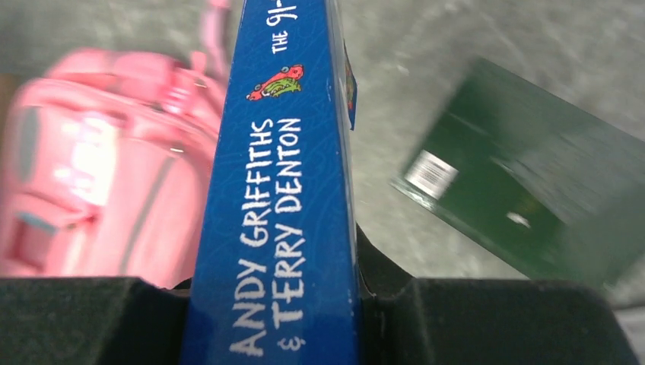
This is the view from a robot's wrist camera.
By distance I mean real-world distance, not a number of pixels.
How far is it from pixel (433, 220) over to pixel (19, 263)?
roughly 53.8 centimetres
How far does the camera sit from pixel (19, 263)?
roughly 43.7 centimetres
I need the depth offset of pixel (160, 149) relative to pixel (554, 258), please.
roughly 5.0 centimetres
Is pixel (471, 144) in excess of 15 centimetres from the lens? Yes or no?
yes
I'm checking: pixel (114, 129) further than 26 centimetres from the camera? Yes or no?
yes
Can you see whether pixel (17, 177) or pixel (433, 220) is farther from the camera?
pixel (17, 177)
